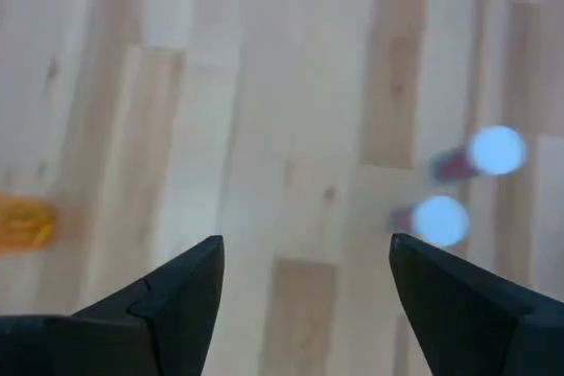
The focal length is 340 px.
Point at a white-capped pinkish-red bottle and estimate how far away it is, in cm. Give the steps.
Location: (492, 156)
Opposite edges: (475, 134), (480, 173)
Size in pixels = √((480 - 475)² + (173 - 134)²) = 39 px
True size ≈ 2.2 cm
Distance from the camera = focal length × true size / size in pixels = 340 × 2.2 / 39 = 19.2 cm
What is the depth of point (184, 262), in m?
0.083
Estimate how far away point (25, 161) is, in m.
0.254
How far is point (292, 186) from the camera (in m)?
0.245
